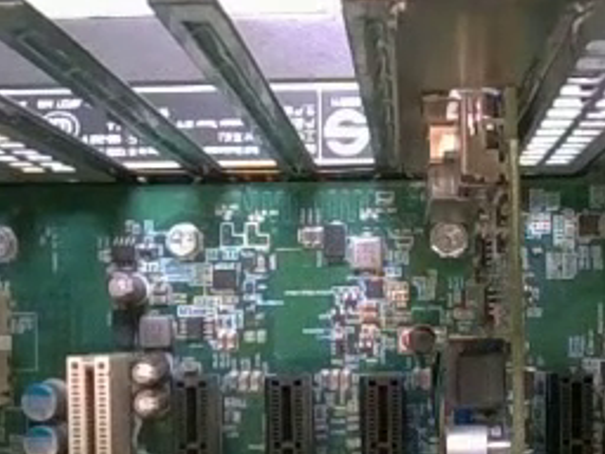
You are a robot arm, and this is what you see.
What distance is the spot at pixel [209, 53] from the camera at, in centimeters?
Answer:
about 12.4 cm
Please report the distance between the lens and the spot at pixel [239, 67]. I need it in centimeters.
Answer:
about 13.1 cm
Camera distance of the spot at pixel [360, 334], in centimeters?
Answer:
about 20.4 cm
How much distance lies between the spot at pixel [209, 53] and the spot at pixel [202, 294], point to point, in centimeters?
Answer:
about 9.3 cm
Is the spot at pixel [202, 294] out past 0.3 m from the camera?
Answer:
nope
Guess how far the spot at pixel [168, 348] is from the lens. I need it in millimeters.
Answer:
about 208 mm
